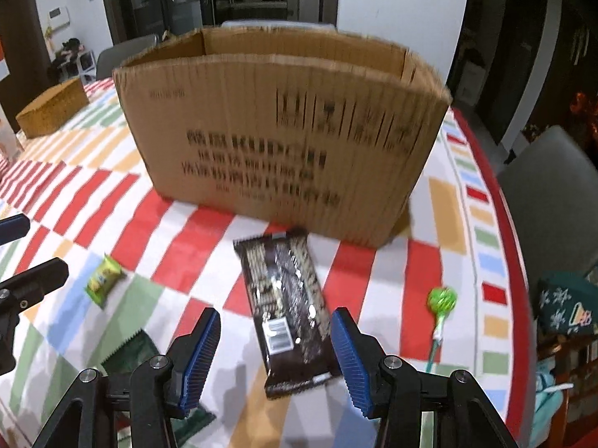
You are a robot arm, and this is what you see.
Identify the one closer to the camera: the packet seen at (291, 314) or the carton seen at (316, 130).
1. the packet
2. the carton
2.
